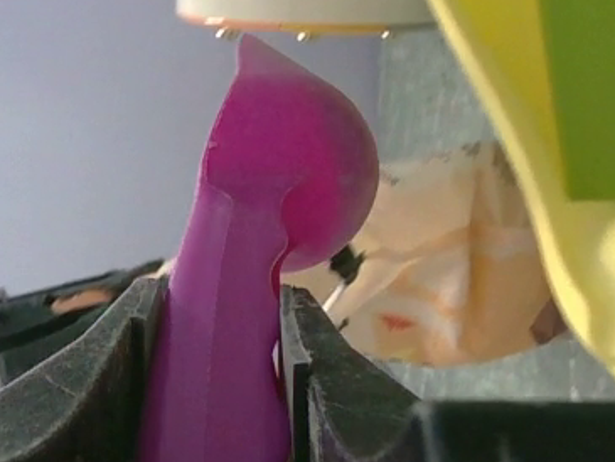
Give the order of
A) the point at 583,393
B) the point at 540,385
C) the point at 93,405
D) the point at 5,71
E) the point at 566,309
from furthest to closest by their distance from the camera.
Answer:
the point at 5,71
the point at 540,385
the point at 583,393
the point at 566,309
the point at 93,405

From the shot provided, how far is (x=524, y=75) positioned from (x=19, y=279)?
32.40 inches

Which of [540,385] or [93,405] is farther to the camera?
[540,385]

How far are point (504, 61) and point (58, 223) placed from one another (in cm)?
77.0

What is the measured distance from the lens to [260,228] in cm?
14.8

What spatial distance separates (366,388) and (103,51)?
0.916 meters

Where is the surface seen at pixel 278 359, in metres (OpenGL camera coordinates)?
(-0.005, -0.021, -0.118)

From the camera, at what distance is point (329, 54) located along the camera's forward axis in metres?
0.965

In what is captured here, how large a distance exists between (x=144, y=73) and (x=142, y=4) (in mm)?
88

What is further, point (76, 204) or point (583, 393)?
point (76, 204)

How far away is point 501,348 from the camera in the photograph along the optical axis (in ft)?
1.425

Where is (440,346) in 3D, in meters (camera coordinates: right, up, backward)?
(0.075, -0.066, -0.427)

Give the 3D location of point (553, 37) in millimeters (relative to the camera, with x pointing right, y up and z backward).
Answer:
(109, 87, -332)

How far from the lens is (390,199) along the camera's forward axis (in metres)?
0.413

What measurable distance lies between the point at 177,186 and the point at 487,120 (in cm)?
47.4

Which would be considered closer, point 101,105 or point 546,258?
point 546,258

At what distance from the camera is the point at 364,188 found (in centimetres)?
18.8

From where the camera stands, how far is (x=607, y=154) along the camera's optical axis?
1.034 feet

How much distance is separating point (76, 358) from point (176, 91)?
88.0 cm

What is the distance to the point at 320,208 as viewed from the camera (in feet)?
0.575

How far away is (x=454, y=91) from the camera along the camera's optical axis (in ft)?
2.276

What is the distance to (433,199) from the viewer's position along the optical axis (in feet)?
1.364

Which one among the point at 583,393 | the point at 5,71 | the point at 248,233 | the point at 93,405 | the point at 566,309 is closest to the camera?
the point at 93,405
